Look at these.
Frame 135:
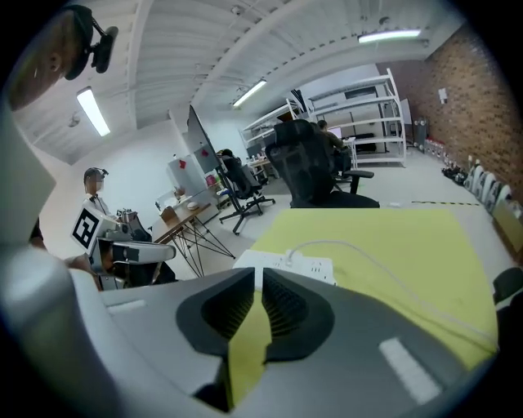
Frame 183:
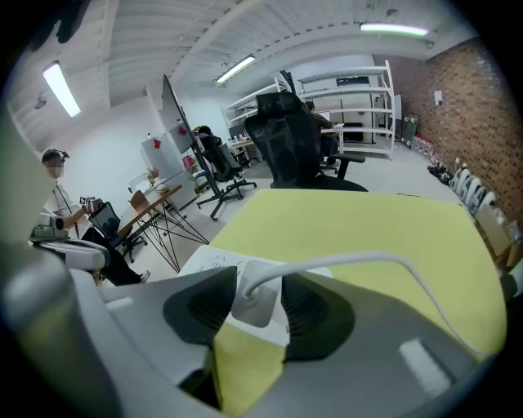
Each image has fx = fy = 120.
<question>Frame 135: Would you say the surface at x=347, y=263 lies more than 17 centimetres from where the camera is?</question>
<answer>yes</answer>
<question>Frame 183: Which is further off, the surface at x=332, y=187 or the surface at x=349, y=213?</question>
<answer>That would be the surface at x=332, y=187.</answer>
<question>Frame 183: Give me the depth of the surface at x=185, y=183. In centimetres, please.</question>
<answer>232 centimetres or so.</answer>
